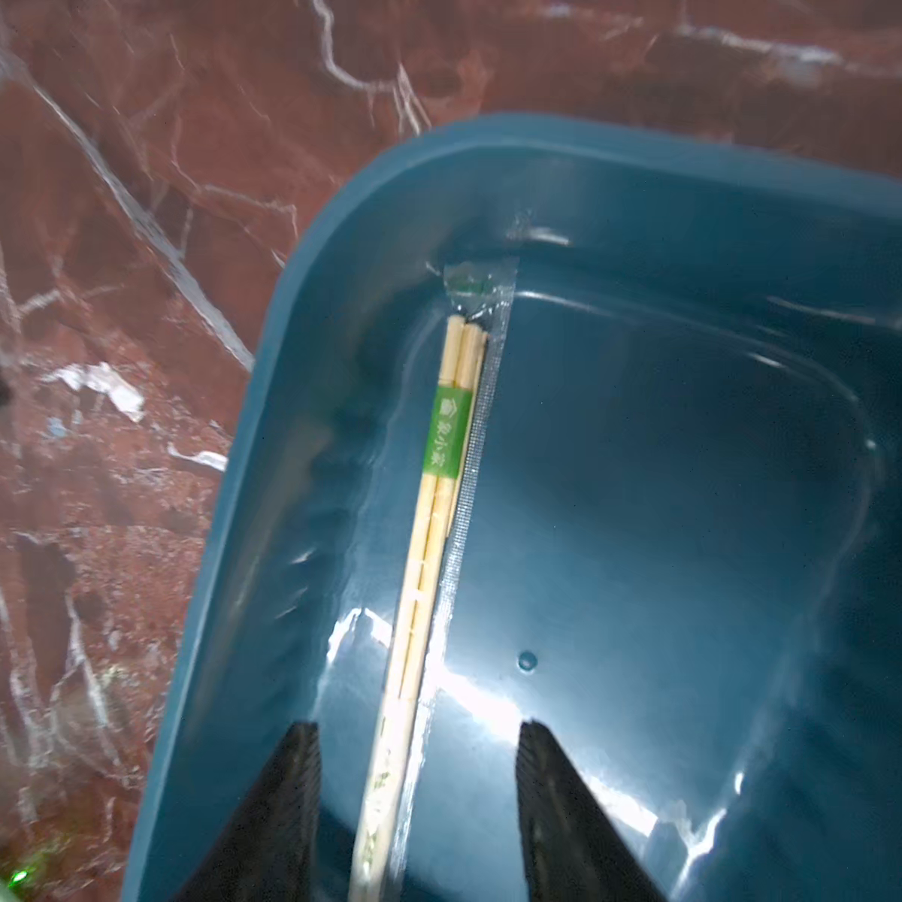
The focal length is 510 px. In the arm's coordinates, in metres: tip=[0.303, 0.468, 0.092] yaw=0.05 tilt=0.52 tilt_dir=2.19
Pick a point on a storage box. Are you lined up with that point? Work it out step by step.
Storage box: at (724, 509)
Where the gripper would land: (486, 611)
Offset right in the image ≈ 0.069 m
Offset up in the image ≈ 0.034 m
Image right, in the arm's axes = (cos(yaw), sin(yaw)) = (cos(0.05), sin(0.05)) = (0.999, 0.050)
Image up, in the arm's axes = (-sin(yaw), cos(yaw)) = (-0.050, 0.999)
Move = offset right × image right + offset up × image up = 0.069 × (0.999, 0.050) + 0.034 × (-0.050, 0.999) = (0.067, 0.037) m
Goal = tip + move = (0.303, 0.468) + (0.067, 0.037) = (0.370, 0.505) m
Distance to move = √(0.067² + 0.037²) = 0.077 m
Lined up (within 0.02 m)? 0.077 ≥ 0.02, so no
